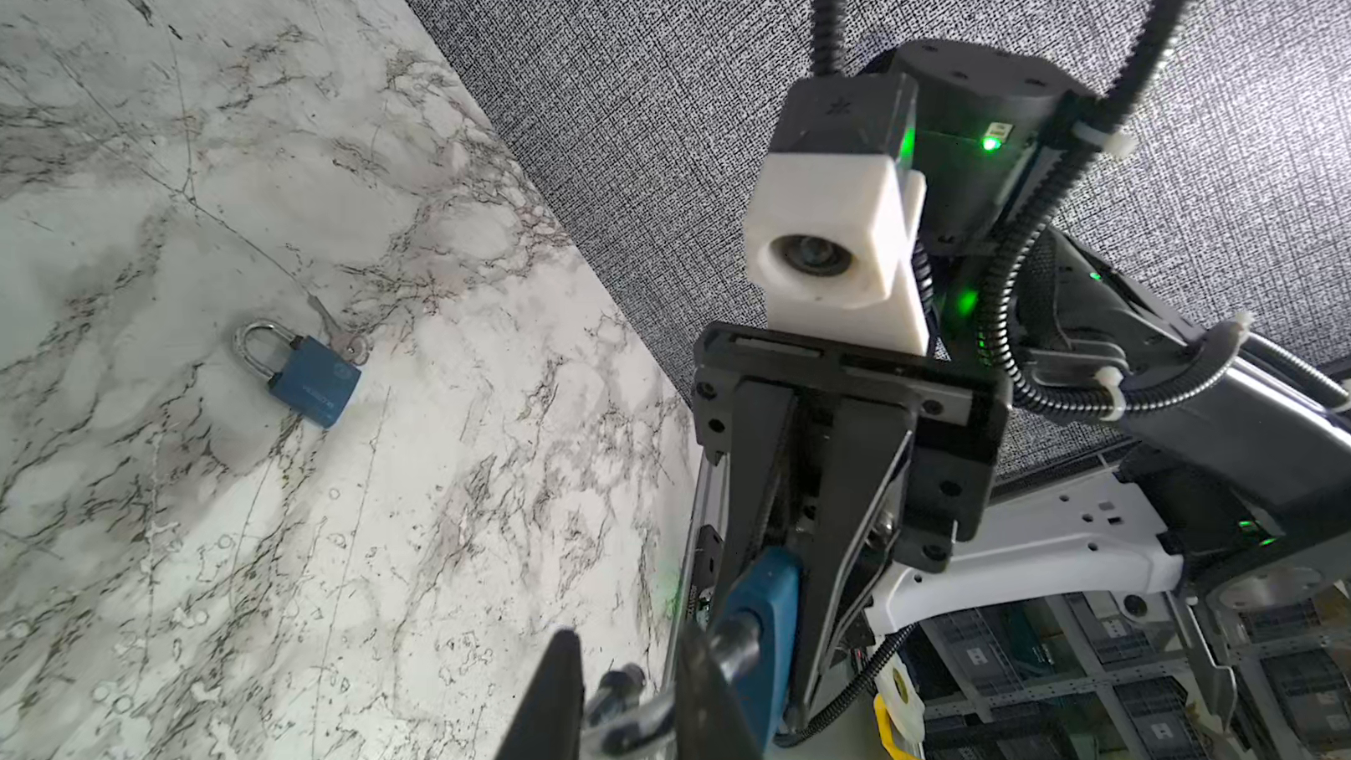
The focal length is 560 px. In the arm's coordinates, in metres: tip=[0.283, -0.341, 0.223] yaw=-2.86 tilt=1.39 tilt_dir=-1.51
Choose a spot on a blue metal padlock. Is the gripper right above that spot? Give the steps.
Blue metal padlock: pixel (313, 382)
Where the gripper would land: (620, 663)
Error right in the image ≈ -0.014 m
Error up in the image ≈ 0.168 m
Image right, in the arm's axes = (cos(yaw), sin(yaw)) = (cos(-2.86), sin(-2.86)) = (-0.961, -0.278)
Image up, in the arm's axes = (-sin(yaw), cos(yaw)) = (0.278, -0.961)
Move = error right × image right + error up × image up = -0.014 × (-0.961, -0.278) + 0.168 × (0.278, -0.961) = (0.060, -0.158) m
Target = tip + move = (0.283, -0.341) + (0.060, -0.158) = (0.343, -0.499) m
Distance to move = √(0.060² + (-0.158)²) = 0.169 m
Lined up (within 0.02 m)? 0.169 ≥ 0.02, so no
